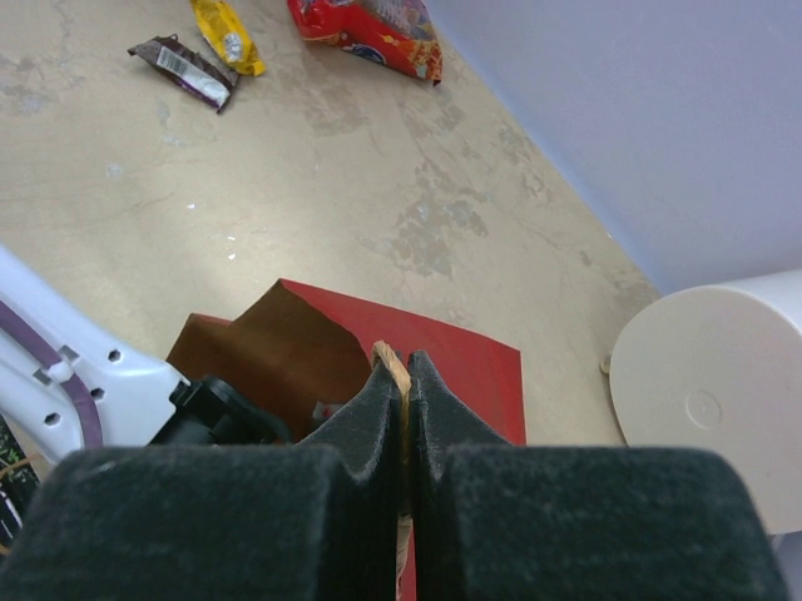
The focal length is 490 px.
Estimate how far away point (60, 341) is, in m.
0.205
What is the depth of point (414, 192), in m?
0.618
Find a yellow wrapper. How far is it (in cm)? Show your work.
Position in the image: (221, 25)
Edges: (211, 46), (243, 26)
Apparent size = √((243 - 211)² + (46 - 26)²) = 38 px
True size ≈ 4.5 cm
Depth = focal length · true size / apparent size = 490 · 4.5 / 38 = 58.0 cm
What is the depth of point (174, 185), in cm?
51.8
